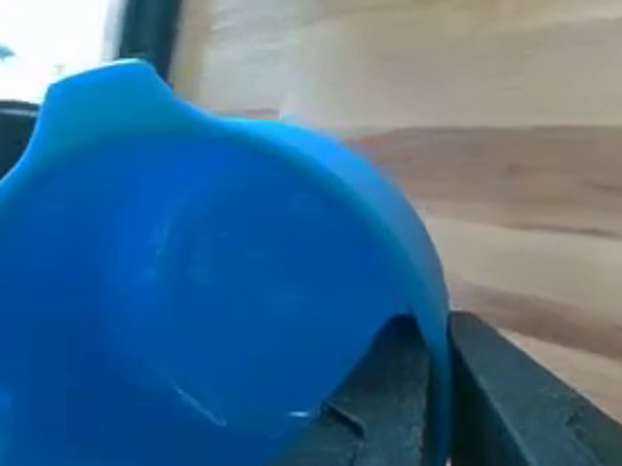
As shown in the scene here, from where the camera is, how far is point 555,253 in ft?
0.95

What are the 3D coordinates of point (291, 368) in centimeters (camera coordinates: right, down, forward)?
(-0.3, 2.4, 13.3)

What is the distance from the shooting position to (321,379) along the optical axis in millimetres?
131

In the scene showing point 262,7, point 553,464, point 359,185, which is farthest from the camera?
point 262,7

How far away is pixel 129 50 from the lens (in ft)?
2.10

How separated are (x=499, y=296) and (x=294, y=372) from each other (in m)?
0.20

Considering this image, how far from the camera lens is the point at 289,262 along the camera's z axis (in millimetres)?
131

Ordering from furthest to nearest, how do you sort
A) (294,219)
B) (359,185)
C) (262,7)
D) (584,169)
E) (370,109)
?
(262,7) → (370,109) → (584,169) → (294,219) → (359,185)

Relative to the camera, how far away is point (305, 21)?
45.9 centimetres

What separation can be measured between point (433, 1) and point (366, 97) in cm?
6.4

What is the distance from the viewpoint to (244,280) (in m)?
0.14

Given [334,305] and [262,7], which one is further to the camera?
[262,7]

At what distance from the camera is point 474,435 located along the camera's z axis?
8.0cm

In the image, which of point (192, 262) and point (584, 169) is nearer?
point (192, 262)

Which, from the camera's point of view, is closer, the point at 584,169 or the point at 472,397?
the point at 472,397

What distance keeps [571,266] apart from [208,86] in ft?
1.13

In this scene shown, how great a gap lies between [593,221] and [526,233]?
0.03 meters

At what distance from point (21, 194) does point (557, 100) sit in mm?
244

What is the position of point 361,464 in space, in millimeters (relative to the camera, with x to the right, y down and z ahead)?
(4, 20, 63)

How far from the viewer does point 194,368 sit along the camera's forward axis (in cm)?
13.9

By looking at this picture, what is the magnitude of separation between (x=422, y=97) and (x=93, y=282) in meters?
0.26

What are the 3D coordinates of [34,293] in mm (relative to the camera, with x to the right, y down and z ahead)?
(-45, 10, 123)

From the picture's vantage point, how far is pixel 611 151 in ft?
0.90
